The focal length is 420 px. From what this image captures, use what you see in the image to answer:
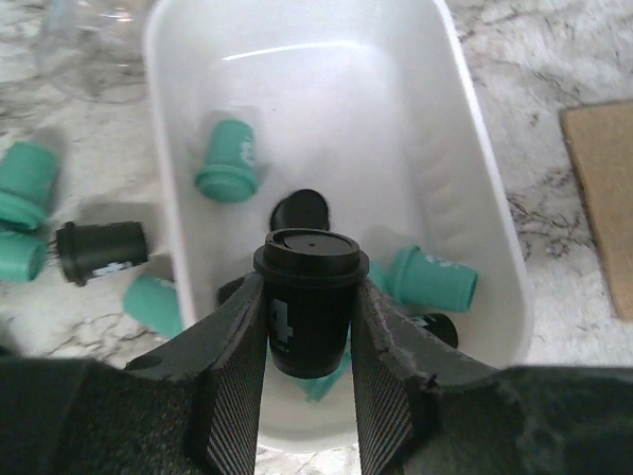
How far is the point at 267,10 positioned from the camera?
0.247 m

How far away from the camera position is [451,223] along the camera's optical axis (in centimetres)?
25.5

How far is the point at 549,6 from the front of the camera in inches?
12.28

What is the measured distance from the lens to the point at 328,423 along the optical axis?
19.2cm

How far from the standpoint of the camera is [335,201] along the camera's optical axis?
26.5 centimetres

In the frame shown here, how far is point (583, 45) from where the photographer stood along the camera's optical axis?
0.309 m

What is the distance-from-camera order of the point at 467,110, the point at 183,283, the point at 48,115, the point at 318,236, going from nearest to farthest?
the point at 318,236, the point at 183,283, the point at 467,110, the point at 48,115

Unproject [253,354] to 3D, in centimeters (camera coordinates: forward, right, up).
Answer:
(11.1, -1.7, -3.1)

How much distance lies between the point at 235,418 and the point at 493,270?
0.172 metres

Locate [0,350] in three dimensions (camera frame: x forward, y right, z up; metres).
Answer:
(0.223, -0.171, -0.061)

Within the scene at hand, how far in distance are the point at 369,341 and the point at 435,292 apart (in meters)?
0.131

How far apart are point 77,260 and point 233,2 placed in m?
0.166

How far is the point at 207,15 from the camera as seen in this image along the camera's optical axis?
0.767 ft

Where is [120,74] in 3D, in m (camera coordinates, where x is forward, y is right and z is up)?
(0.269, -0.128, 0.106)

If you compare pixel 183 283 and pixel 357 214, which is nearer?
pixel 183 283

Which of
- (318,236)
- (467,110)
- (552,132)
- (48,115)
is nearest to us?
(318,236)

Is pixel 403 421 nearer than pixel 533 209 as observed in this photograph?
Yes

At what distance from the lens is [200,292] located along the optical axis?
0.202 meters

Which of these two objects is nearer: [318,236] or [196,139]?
[318,236]

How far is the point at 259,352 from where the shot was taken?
121 mm

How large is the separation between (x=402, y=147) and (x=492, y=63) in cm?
9.8

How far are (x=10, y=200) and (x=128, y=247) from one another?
0.064 meters

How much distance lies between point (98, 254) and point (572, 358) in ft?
0.954
